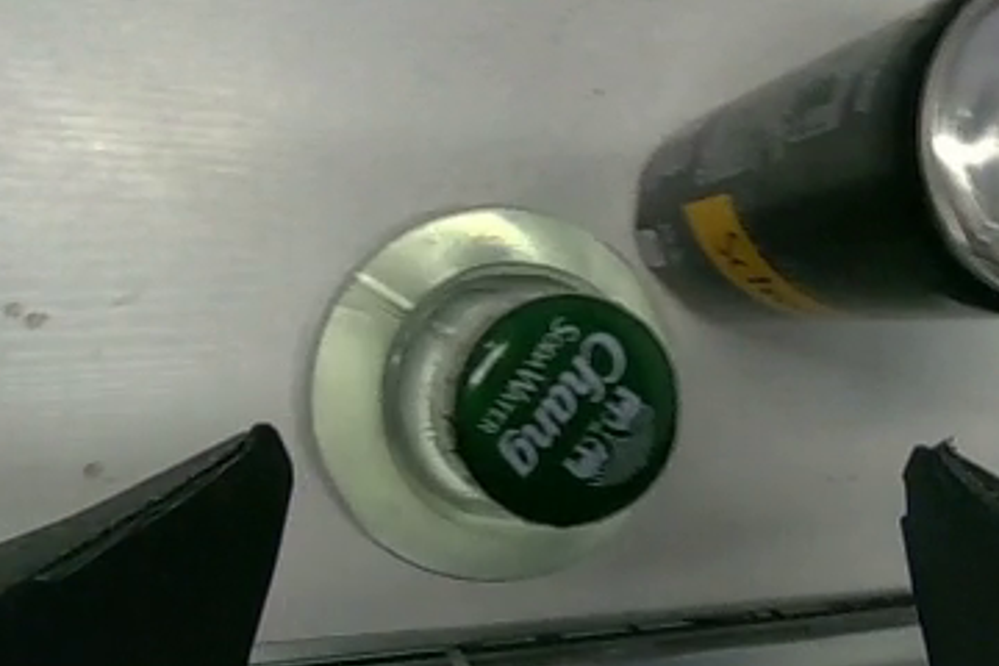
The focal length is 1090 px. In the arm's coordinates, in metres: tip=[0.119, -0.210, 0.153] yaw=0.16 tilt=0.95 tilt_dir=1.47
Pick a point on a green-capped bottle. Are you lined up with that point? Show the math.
Green-capped bottle: at (492, 378)
Going straight down, the gripper lands at: (591, 466)
Offset right in the image ≈ -0.019 m
Offset up in the image ≈ 0.012 m
Image right, in the arm's axes = (cos(yaw), sin(yaw)) = (cos(0.16), sin(0.16)) = (0.987, 0.159)
Image up, in the arm's axes = (-sin(yaw), cos(yaw)) = (-0.159, 0.987)
Move = offset right * image right + offset up * image up = -0.019 * (0.987, 0.159) + 0.012 * (-0.159, 0.987) = (-0.021, 0.009) m
Goal = tip + move = (0.119, -0.210) + (-0.021, 0.009) = (0.098, -0.201) m
Length of the move = sqrt((-0.021)^2 + 0.009^2) = 0.023 m
Lined up (within 0.02 m)? 0.023 >= 0.02, so no
